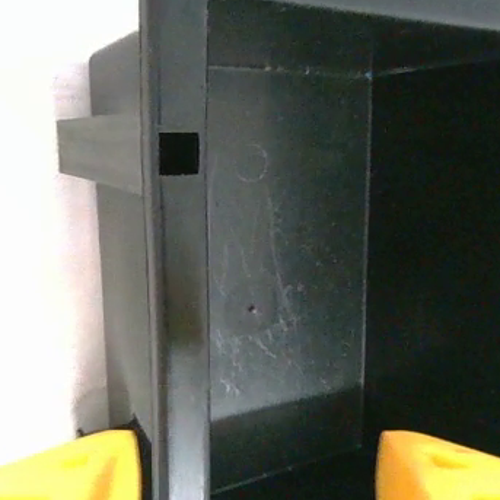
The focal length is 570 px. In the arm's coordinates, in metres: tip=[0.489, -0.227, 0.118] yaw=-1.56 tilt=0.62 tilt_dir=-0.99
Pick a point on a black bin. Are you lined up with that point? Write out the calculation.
Black bin: at (276, 257)
Where the gripper would land if it went straight down: (215, 426)
Offset right in the image ~ 0.062 m
Offset up in the image ~ 0.016 m
Image right, in the arm's axes = (cos(yaw), sin(yaw)) = (cos(-1.56), sin(-1.56)) = (0.011, -1.000)
Image up, in the arm's axes = (-sin(yaw), cos(yaw)) = (1.000, 0.011)
Move = offset right * image right + offset up * image up = 0.062 * (0.011, -1.000) + 0.016 * (1.000, 0.011) = (0.017, -0.062) m
Target = tip + move = (0.489, -0.227) + (0.017, -0.062) = (0.506, -0.289) m
Length of the move = sqrt(0.017**2 + (-0.062)**2) = 0.064 m
Lined up (within 0.02 m)? 0.064 >= 0.02, so no
